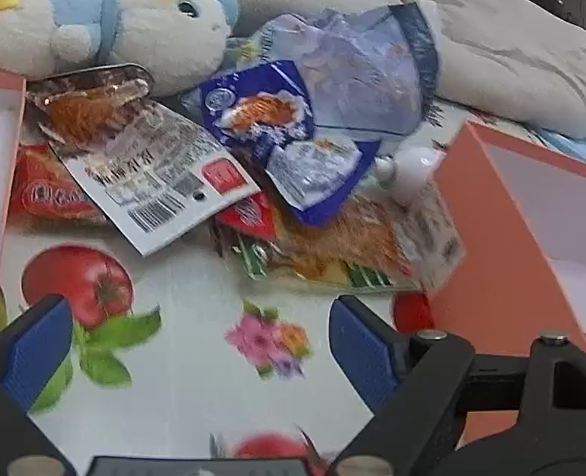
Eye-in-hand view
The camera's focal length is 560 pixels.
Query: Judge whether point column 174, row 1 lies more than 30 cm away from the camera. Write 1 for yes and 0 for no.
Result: 1
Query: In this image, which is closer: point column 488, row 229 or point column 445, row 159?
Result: point column 488, row 229
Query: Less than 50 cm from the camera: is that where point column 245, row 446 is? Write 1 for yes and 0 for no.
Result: 1
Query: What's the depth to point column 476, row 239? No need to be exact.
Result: 39 cm
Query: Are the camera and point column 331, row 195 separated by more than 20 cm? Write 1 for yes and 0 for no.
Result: 1
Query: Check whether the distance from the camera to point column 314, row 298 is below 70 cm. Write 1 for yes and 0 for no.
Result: 1
